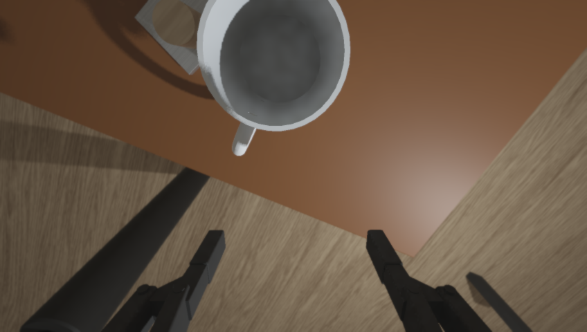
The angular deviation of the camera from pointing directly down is 22 degrees.
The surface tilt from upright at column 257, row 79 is 90 degrees.
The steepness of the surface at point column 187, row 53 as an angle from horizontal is 0 degrees.
